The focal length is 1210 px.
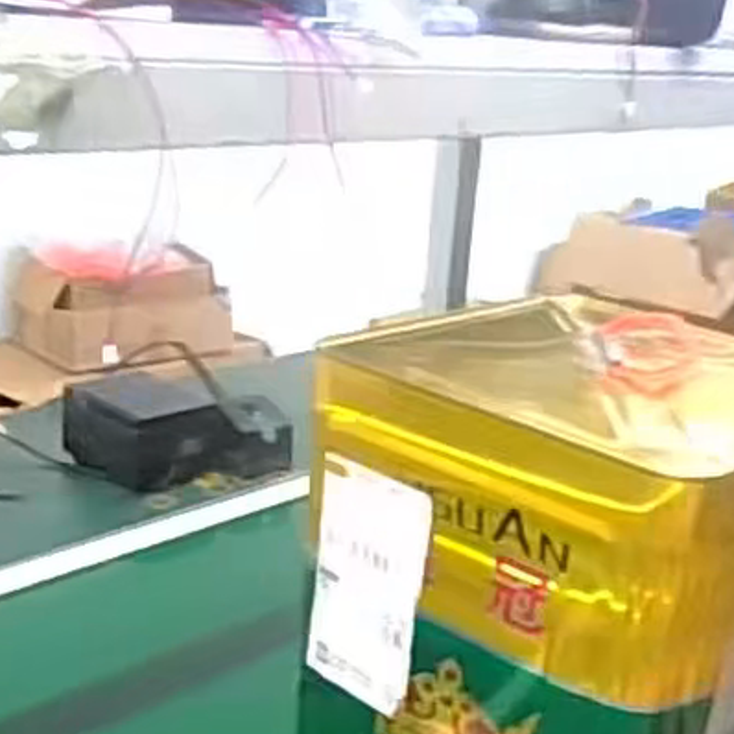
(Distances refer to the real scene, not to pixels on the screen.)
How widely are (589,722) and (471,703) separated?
0.068m

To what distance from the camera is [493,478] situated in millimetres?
562

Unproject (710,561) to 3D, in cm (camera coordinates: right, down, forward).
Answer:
(15.2, 8.6, 52.6)

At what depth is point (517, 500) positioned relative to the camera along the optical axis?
21.66 inches

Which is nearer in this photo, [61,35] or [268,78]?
[61,35]

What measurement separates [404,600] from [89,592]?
28.81 inches

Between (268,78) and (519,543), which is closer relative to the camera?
(519,543)

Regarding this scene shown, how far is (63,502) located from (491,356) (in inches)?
39.03

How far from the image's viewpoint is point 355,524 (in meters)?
0.627

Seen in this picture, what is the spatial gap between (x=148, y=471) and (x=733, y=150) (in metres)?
1.892

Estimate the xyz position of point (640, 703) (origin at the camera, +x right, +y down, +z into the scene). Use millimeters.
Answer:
(125, 154, 535)

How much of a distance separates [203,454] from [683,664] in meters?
0.951

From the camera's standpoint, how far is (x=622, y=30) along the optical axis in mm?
903

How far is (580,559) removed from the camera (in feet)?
1.743

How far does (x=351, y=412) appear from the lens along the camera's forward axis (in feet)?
2.033

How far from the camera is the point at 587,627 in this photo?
0.532m

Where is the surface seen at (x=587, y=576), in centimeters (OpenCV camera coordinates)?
(9.8, 9.3, 52.9)

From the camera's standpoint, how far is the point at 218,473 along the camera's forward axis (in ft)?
4.689

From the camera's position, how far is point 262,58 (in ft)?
2.051

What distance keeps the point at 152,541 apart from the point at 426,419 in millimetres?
795
